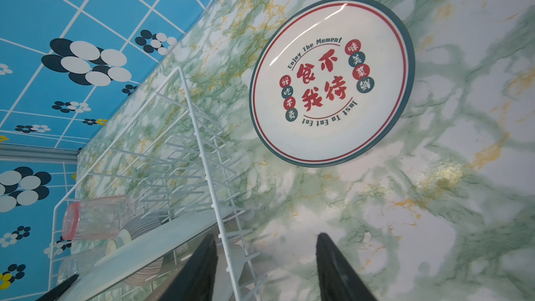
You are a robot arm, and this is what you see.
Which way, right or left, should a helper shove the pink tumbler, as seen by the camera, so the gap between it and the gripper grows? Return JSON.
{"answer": "left"}

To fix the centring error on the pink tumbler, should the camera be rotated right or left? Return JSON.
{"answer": "left"}

